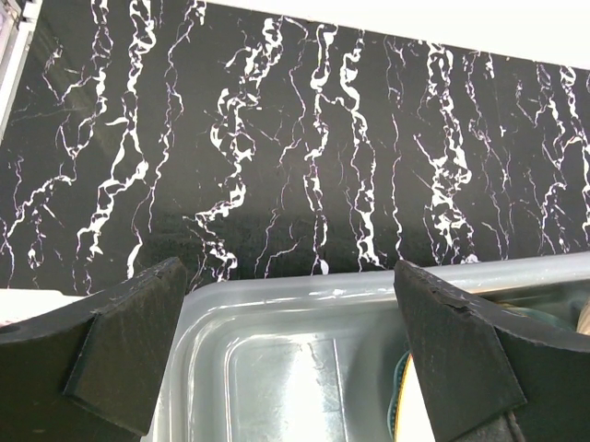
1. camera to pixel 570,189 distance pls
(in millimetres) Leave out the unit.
483
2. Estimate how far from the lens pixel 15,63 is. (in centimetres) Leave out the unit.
39.6
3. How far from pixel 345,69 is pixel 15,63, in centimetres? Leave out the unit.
38.5
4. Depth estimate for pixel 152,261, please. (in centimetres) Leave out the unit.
36.3
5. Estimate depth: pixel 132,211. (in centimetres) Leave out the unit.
37.2
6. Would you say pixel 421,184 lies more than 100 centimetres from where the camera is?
No.
